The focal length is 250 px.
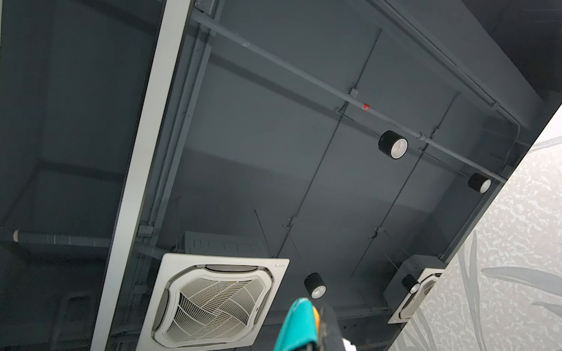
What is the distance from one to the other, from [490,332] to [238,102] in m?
2.181

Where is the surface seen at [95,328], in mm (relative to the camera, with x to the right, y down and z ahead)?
(-1140, 889, 1723)

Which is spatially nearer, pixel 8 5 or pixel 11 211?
pixel 8 5

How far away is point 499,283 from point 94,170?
265.4cm

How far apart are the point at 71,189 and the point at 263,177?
1571mm

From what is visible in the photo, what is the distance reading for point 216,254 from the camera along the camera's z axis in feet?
6.379

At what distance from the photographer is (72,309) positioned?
2.232 m

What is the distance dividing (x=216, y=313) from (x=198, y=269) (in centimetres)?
46.6

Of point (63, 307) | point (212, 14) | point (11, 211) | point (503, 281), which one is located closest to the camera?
point (503, 281)

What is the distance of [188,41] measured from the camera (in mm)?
1588

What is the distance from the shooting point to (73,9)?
70.36 inches

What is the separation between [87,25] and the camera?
72.38 inches

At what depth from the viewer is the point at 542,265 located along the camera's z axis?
47.2 cm

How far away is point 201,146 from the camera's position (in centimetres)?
238.8

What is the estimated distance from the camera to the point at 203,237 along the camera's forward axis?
2111mm

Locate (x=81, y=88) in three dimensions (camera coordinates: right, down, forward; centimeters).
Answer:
(-139.7, -57.6, 198.0)

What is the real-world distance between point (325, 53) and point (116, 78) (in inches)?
66.46

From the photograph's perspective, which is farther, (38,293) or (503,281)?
(38,293)

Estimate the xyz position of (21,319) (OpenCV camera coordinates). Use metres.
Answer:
(-1.870, 0.984, 2.086)

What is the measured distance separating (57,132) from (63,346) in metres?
1.521

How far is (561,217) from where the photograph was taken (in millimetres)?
458

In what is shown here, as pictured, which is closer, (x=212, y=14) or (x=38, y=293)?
(x=212, y=14)

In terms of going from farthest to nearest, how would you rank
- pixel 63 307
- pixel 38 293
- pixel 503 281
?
pixel 38 293 > pixel 63 307 > pixel 503 281
